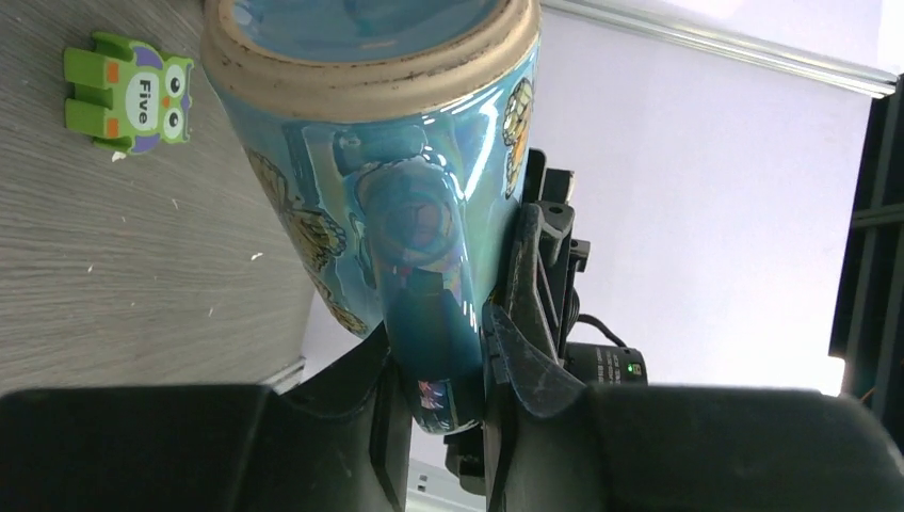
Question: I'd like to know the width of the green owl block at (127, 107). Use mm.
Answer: approximately 60mm

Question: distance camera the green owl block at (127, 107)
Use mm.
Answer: approximately 220mm

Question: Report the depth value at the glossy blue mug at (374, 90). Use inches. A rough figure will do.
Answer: approximately 3in

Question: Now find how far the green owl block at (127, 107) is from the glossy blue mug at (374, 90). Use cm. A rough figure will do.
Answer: approximately 20cm

